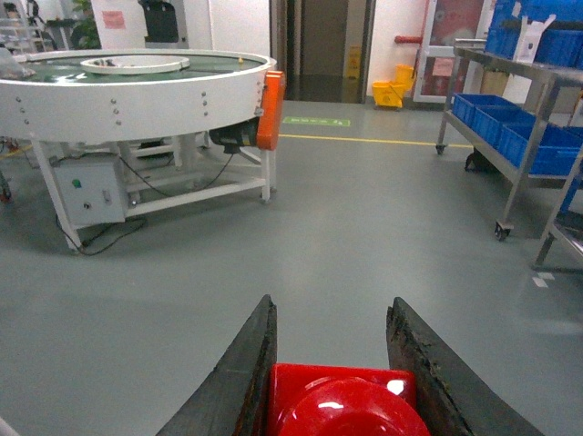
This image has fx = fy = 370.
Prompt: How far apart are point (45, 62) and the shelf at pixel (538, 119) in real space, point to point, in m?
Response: roughly 2.78 m

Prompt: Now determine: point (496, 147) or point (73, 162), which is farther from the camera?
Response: point (496, 147)

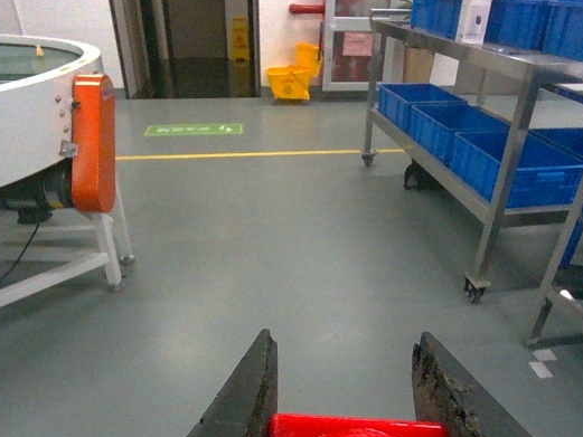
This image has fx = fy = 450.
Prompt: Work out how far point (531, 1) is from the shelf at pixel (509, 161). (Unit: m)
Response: roughly 0.70 m

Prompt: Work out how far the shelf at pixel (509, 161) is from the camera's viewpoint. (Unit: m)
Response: roughly 1.48 m

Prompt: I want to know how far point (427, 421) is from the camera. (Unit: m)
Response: roughly 0.08 m

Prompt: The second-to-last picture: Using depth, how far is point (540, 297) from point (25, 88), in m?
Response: roughly 2.43 m

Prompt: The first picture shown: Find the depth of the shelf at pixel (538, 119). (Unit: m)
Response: roughly 1.76 m

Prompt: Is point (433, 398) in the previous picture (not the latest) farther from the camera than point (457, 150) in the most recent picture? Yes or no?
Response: no

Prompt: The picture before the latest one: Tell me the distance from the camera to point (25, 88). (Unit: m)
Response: roughly 1.47 m

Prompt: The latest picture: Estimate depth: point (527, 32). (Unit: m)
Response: roughly 1.75 m

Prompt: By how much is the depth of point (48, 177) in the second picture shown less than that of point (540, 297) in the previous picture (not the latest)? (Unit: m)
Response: 0.25 m

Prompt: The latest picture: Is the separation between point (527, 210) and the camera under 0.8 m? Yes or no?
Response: no

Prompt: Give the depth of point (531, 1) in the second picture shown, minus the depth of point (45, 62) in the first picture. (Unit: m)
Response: -0.48 m

